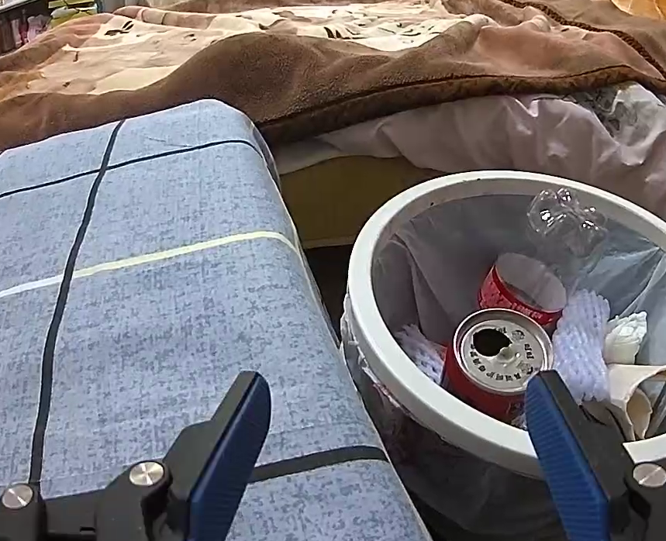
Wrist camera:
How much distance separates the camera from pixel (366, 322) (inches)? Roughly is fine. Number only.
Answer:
9
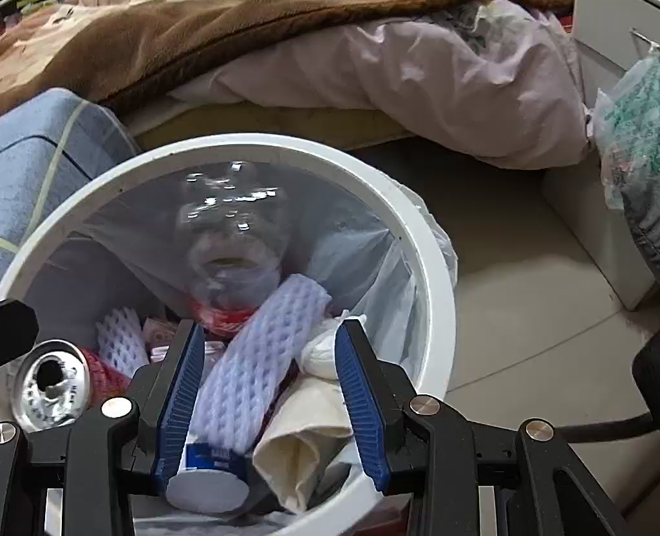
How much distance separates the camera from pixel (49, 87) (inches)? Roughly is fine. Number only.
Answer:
18
